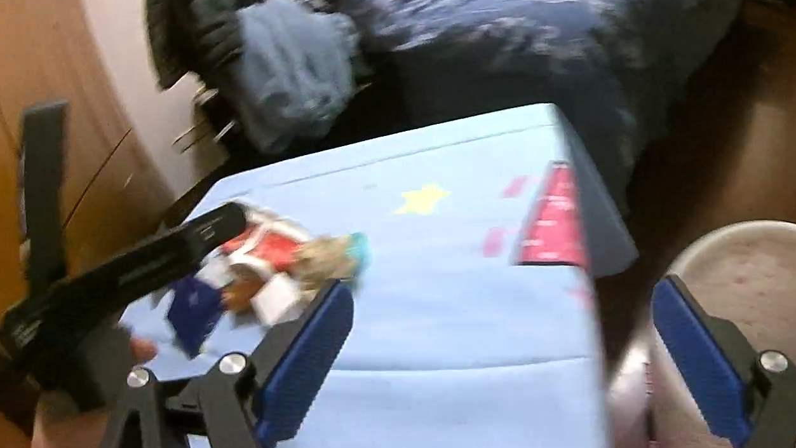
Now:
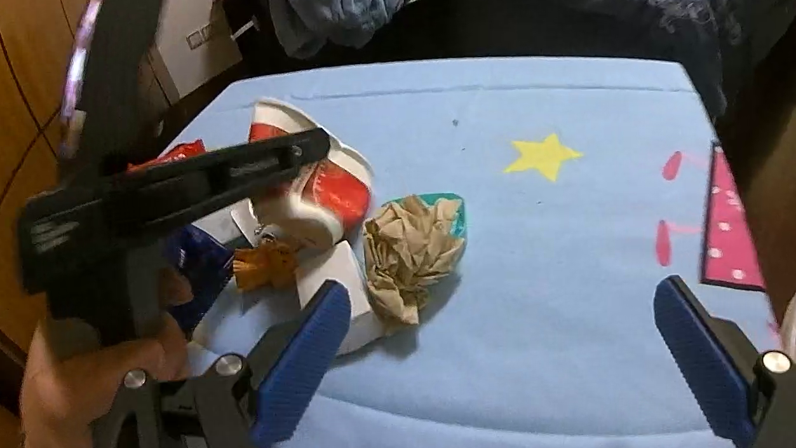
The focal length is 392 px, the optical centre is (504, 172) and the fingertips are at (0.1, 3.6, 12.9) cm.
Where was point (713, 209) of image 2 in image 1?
[534, 212]
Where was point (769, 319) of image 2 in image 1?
[569, 286]
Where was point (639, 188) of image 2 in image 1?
[486, 208]
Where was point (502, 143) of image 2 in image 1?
[396, 195]
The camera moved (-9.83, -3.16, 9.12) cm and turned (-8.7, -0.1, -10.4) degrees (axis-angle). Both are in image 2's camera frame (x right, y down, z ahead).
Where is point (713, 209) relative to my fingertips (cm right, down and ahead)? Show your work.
Match in image 1: (534, 212)
Lens distortion: too large to triangulate
Depth ≈ 20.7 cm
Right of the camera ≈ 12.3 cm
Down from the camera ≈ 2.2 cm
From the fingertips = (right, down, depth) − fingertips = (12.3, 2.2, 20.7) − (0.1, 3.6, 12.9) = (12.2, -1.4, 7.8) cm
Between the fingers? no
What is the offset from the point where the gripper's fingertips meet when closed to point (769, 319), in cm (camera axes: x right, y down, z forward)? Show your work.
Match in image 1: (569, 286)
Lens distortion: too large to triangulate
Depth ≈ 15.1 cm
Right of the camera ≈ 13.1 cm
Down from the camera ≈ 7.3 cm
From the fingertips = (right, down, depth) − fingertips = (13.1, 7.3, 15.1) − (0.1, 3.6, 12.9) = (13.0, 3.7, 2.2) cm
Between the fingers? no
